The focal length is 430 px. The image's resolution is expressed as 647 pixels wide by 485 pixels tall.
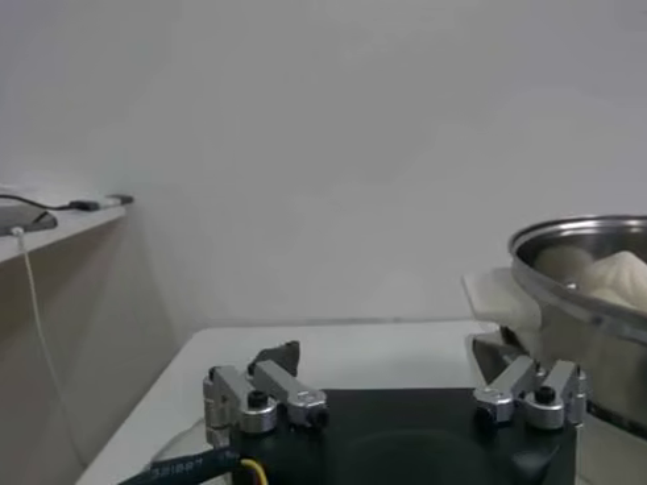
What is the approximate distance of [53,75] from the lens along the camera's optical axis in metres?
0.655

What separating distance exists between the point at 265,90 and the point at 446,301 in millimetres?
429

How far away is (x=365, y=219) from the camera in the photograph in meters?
0.673

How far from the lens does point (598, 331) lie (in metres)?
0.234

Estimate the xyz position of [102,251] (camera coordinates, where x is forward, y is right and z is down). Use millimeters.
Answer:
(722, -350, 14)

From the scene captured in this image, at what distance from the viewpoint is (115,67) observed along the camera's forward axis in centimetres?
64.4

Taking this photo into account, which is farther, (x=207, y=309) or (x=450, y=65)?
(x=207, y=309)

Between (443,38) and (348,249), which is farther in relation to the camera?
(348,249)

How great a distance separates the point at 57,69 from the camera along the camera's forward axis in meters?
0.652

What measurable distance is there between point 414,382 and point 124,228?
500mm

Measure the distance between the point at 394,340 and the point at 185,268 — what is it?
35.3 cm

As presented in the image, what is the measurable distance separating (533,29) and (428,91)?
165 millimetres

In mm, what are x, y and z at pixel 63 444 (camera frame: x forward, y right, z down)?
(823, -468, 367)

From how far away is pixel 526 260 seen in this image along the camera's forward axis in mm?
384

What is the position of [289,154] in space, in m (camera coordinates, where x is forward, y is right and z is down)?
(0.656, -0.049, -0.131)

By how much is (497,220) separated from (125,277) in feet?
1.977

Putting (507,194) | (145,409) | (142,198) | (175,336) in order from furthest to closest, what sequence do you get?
(175,336) > (142,198) > (507,194) > (145,409)

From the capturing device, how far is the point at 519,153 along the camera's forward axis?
62.4 centimetres

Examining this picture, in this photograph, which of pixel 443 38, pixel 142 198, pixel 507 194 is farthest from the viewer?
pixel 142 198

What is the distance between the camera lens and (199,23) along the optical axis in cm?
61.7

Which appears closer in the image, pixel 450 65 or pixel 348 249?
pixel 450 65

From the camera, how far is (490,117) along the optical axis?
2.016 ft

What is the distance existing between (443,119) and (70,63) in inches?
21.20
